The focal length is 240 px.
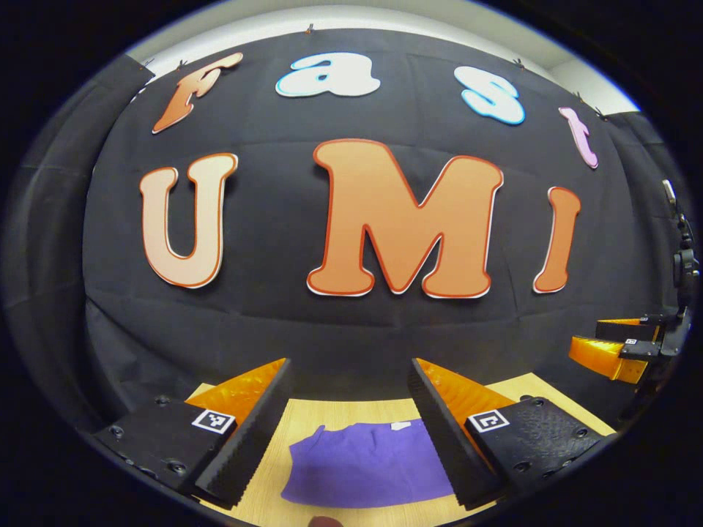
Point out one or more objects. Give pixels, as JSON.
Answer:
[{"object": "purple garment", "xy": [367, 464]}]

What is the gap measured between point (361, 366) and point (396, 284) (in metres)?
0.248

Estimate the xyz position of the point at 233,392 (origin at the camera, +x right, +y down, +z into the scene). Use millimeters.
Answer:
(-58, 72, 88)

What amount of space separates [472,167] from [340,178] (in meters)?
0.279

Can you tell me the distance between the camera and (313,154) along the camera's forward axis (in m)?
0.404

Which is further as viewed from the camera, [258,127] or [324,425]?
[324,425]

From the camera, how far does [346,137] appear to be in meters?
0.404

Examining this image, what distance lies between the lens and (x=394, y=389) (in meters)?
0.542

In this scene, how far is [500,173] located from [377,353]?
0.547 metres

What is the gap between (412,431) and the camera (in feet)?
1.452

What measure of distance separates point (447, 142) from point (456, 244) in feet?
0.822

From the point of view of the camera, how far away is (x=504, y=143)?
1.342 ft

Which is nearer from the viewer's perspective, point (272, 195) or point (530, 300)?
point (272, 195)

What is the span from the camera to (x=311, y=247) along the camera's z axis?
442mm

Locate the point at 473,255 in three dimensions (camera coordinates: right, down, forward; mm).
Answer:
(253, -21, 439)

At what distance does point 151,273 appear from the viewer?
0.437 m

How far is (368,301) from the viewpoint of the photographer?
47.0 centimetres
